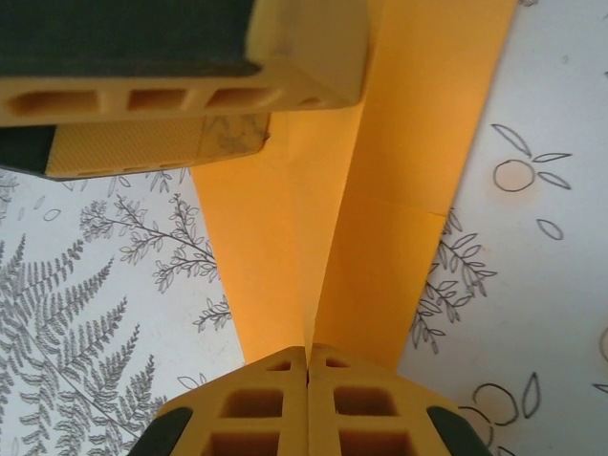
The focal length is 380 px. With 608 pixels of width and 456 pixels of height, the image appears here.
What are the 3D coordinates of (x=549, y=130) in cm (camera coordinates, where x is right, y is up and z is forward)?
(5.7, 2.3, 8.6)

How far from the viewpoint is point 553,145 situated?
0.09 m

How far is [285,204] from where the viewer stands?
11.6 cm

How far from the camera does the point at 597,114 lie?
8.2 cm

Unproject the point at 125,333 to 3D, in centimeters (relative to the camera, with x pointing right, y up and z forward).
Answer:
(-6.5, -3.9, 13.8)

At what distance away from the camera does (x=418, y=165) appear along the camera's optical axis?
3.68 inches

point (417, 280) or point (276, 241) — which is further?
point (276, 241)

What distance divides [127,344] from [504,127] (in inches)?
5.47

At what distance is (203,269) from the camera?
0.414 ft

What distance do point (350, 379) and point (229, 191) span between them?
75 millimetres

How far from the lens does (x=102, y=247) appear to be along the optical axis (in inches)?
5.99

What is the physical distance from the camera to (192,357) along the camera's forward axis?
0.12 metres

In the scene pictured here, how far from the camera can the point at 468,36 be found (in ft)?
0.30

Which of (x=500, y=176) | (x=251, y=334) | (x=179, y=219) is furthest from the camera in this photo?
(x=179, y=219)

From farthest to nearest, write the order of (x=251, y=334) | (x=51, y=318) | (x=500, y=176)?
(x=51, y=318)
(x=251, y=334)
(x=500, y=176)

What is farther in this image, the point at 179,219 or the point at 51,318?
the point at 51,318

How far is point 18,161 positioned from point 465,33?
119mm

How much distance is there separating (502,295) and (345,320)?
1.48 inches

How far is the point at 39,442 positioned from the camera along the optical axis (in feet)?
0.49

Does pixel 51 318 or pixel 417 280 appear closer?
pixel 417 280

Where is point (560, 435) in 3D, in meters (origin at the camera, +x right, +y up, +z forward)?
(0.052, -0.042, 0.076)

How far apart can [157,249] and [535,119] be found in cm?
12.4

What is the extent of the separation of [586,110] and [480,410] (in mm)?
71
